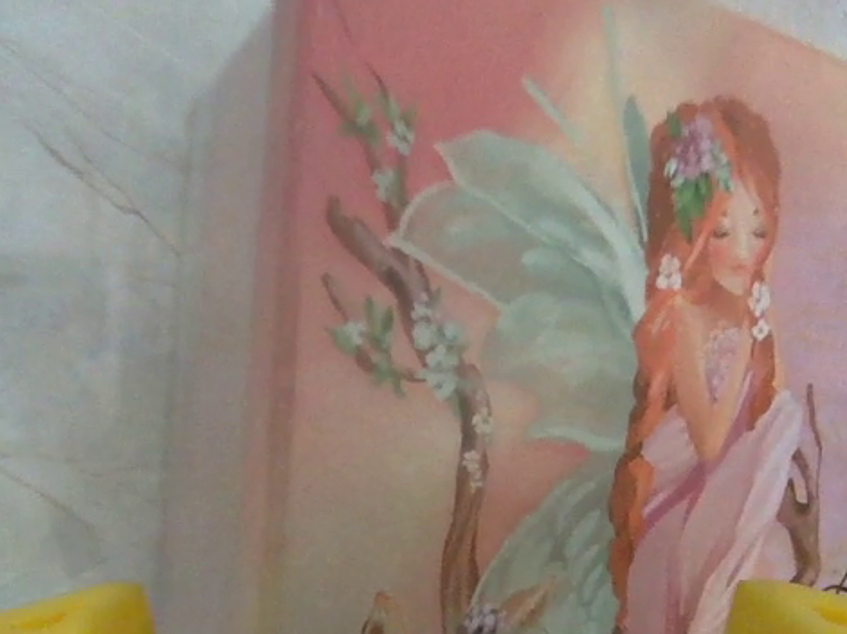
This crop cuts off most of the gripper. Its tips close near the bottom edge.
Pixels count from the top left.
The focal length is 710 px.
you're the gripper. is the lid located at 462,370 less than 10 millimetres from your fingertips?
A. No
B. Yes
-> A
